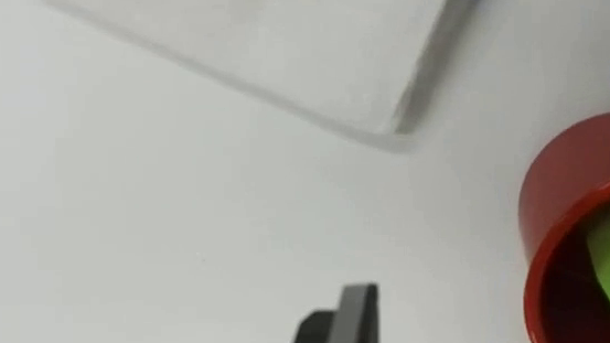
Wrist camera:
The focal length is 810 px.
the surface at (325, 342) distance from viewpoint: 13.6 centimeters
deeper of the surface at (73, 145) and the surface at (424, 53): The surface at (73, 145)
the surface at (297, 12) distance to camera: 28.6 centimeters
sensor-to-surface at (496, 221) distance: 31.8 centimeters
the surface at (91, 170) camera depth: 33.3 centimeters
